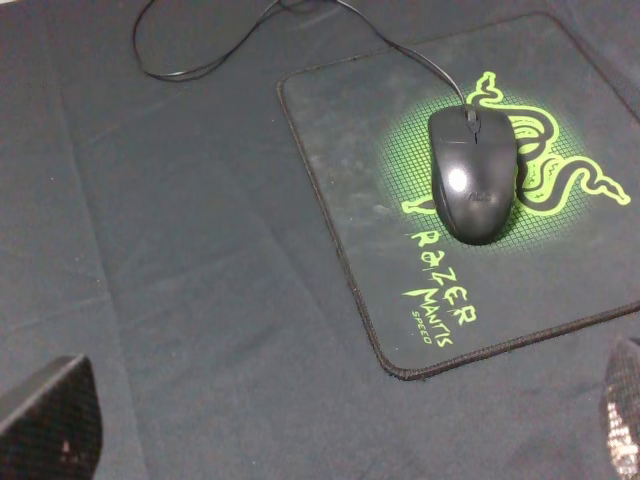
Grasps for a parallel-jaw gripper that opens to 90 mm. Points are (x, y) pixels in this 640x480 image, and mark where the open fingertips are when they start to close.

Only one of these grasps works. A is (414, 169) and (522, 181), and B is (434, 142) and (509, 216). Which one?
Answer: A

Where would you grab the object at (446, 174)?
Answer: [[412, 180], [528, 175]]

